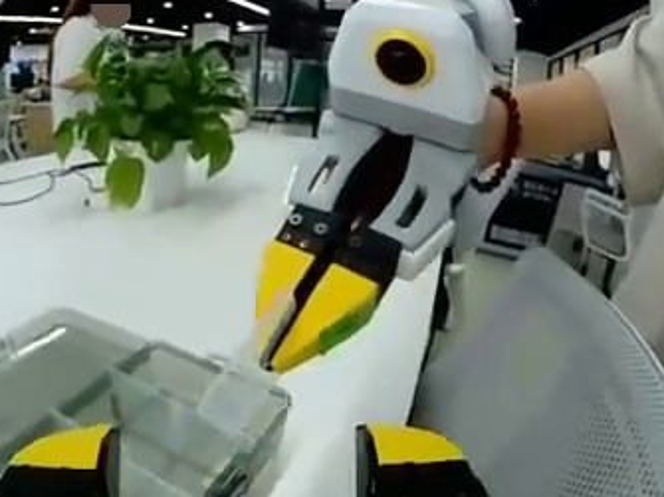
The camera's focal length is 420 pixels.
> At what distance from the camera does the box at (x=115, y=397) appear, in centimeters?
Approx. 24.7 cm.
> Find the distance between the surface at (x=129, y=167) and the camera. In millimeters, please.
Approx. 619 mm.
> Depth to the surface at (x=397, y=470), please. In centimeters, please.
Approx. 8.7 cm.
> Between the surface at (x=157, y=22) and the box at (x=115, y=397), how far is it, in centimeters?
Approx. 606.0 cm.
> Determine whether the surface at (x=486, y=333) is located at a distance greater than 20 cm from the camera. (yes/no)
Yes.
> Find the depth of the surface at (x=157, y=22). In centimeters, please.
Approx. 485.7 cm.
